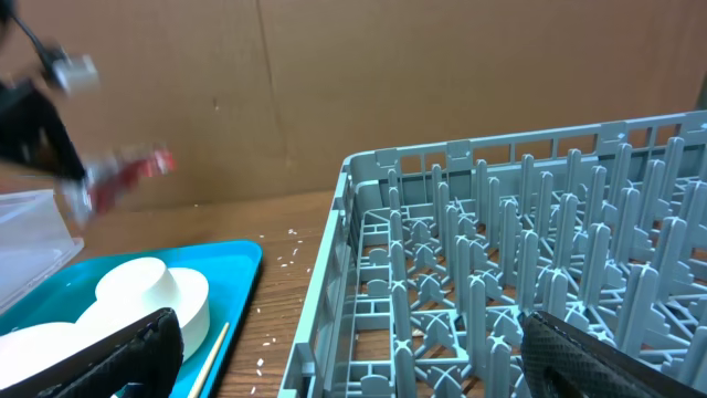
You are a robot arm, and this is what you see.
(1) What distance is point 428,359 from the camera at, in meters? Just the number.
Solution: 0.268
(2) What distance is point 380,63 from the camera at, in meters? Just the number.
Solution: 0.547
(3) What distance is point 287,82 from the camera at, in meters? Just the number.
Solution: 0.568
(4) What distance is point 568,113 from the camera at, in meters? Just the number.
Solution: 0.569
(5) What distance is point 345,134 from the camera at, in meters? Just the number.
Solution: 0.602
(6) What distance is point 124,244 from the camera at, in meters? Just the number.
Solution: 0.576
